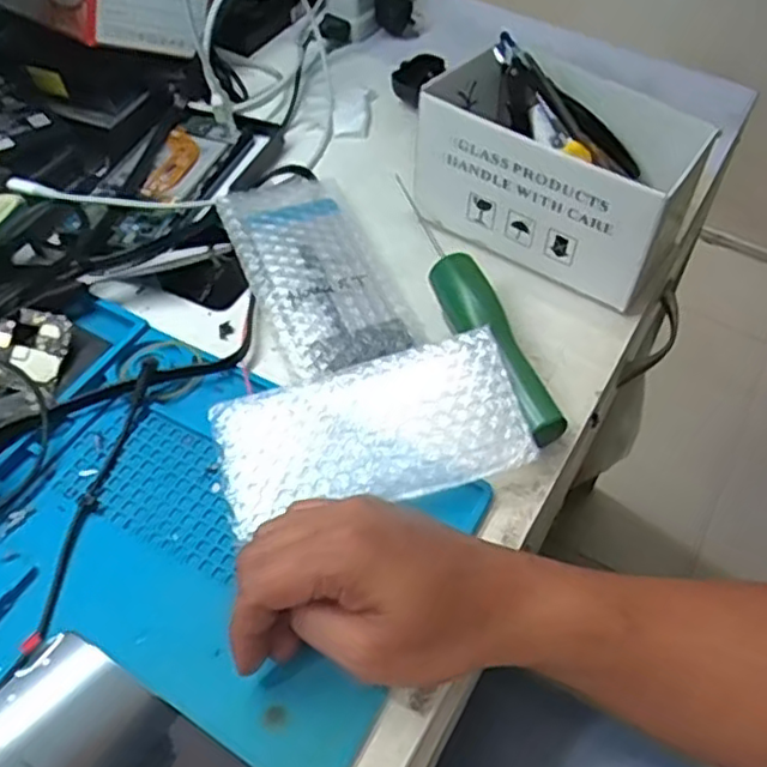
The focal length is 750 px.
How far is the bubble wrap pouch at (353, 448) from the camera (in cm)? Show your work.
Edge pixels: (222, 480), (517, 396)
Real size parallel to the image plane ≈ 17.2 cm
Apparent size = √((517 − 222)² + (480 − 396)²) = 307 px
Distance = focal length × real size ÷ apparent size = 750 × 17.2 ÷ 307 = 42.0 cm
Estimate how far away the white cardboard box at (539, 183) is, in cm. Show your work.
Edge pixels: (418, 105), (682, 223)
Real size parallel to the image plane ≈ 20.1 cm
Apparent size = √((682 − 418)² + (223 − 105)²) = 289 px
Distance = focal length × real size ÷ apparent size = 750 × 20.1 ÷ 289 = 52.2 cm
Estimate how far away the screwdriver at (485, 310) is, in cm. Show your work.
Edge pixels: (441, 255), (548, 446)
Real size parallel to the image plane ≈ 14.2 cm
Apparent size = √((548 − 441)² + (446 − 255)²) = 219 px
Distance = focal length × real size ÷ apparent size = 750 × 14.2 ÷ 219 = 48.6 cm
